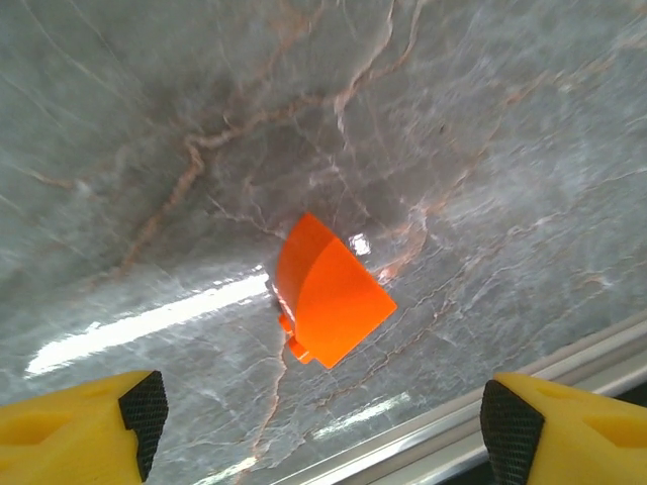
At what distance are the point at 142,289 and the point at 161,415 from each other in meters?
0.049

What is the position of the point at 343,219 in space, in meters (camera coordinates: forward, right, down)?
(0.142, 0.009, -0.008)

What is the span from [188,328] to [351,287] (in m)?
0.062

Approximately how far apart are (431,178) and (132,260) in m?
0.107

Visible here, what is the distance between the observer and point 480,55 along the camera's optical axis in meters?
0.137

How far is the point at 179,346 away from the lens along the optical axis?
0.455 feet

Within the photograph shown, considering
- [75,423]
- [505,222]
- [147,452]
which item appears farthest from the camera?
[505,222]

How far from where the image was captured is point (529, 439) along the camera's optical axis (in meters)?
0.075

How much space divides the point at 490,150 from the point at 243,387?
130 mm

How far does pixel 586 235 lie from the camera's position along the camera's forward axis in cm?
17.7

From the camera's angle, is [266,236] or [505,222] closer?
[266,236]

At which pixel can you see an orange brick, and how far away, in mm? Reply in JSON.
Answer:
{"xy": [330, 293], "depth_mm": 113}

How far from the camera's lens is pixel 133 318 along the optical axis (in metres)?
0.131

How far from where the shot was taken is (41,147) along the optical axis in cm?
11.0

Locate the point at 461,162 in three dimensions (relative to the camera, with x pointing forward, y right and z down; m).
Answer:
(0.148, 0.053, -0.030)

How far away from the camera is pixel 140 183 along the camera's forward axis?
4.70 inches

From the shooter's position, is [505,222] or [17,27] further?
[505,222]

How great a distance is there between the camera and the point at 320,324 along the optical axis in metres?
0.115
